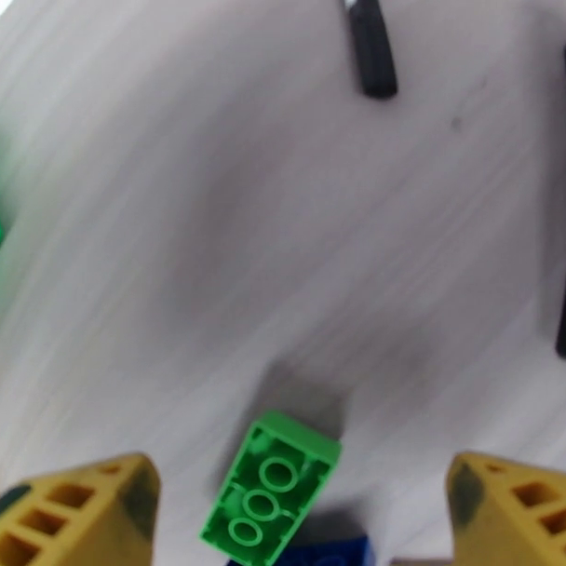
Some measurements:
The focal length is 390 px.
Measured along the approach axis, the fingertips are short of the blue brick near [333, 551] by 0.9 centimeters.
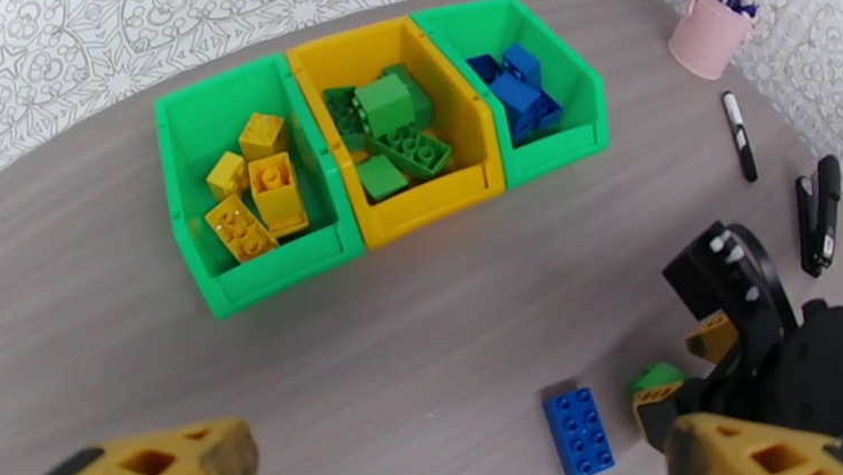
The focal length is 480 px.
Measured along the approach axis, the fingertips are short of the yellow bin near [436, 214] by 25.4 centimeters.
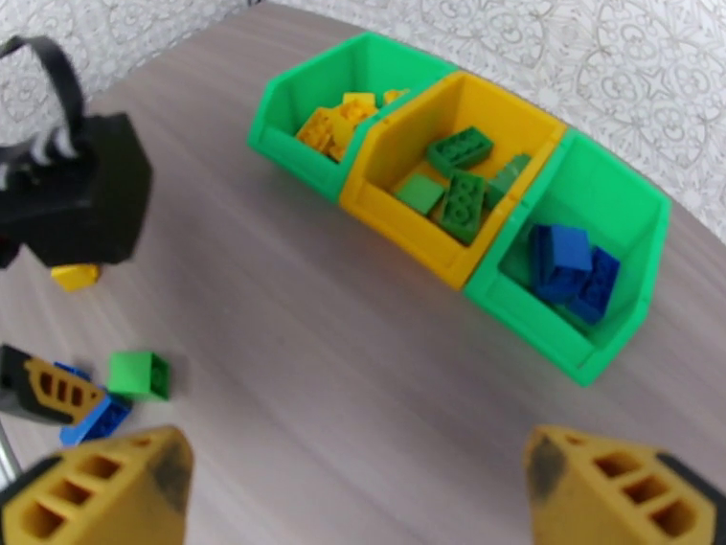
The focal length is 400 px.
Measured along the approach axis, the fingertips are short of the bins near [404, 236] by 21.5 centimeters.
